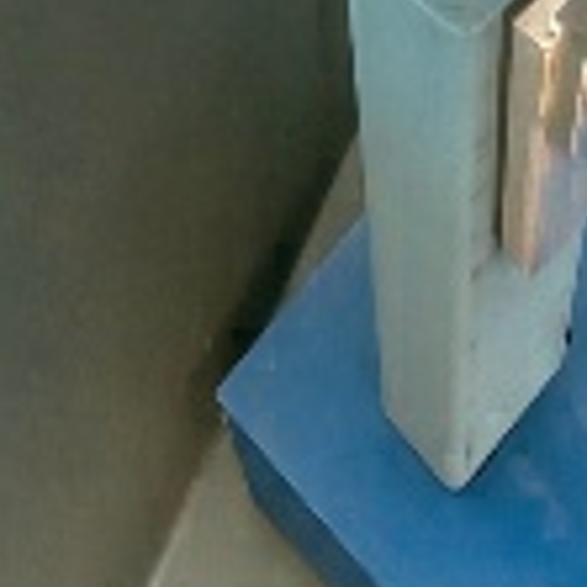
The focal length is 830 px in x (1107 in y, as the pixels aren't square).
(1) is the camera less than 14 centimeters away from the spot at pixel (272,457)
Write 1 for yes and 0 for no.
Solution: 0
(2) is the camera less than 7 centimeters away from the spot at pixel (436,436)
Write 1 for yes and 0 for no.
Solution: 0
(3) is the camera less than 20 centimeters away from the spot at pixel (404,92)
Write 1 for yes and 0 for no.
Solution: 1
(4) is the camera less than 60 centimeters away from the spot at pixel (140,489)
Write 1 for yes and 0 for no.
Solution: 1
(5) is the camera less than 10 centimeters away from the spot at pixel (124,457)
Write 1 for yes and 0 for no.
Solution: 0
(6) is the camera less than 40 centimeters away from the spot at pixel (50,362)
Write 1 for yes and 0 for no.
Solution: 1
